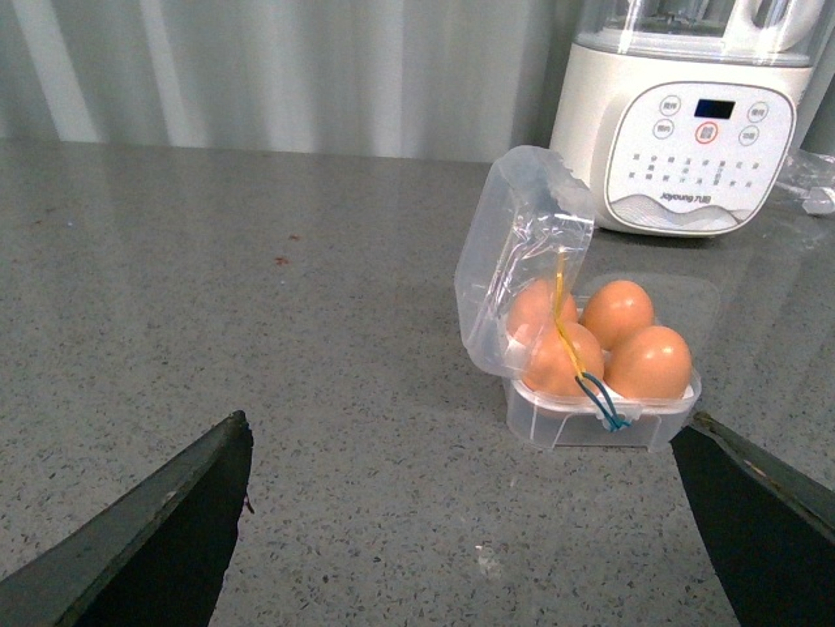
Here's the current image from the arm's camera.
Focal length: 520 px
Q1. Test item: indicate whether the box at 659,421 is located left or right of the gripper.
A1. right

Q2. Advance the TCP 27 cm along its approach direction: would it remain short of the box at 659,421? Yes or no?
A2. no

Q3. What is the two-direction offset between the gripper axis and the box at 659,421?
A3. right: 11.1 cm, down: 10.1 cm

